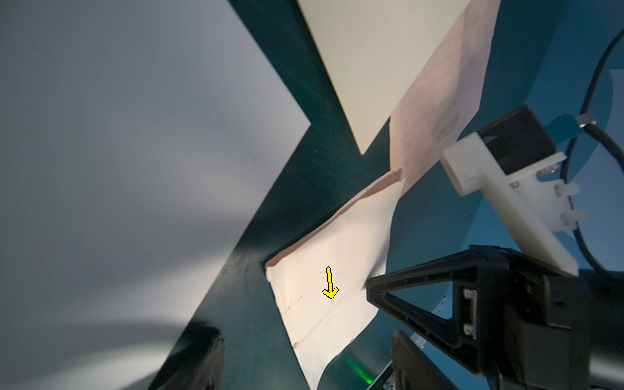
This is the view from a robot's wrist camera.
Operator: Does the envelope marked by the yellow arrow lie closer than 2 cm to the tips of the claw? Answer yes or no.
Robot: no
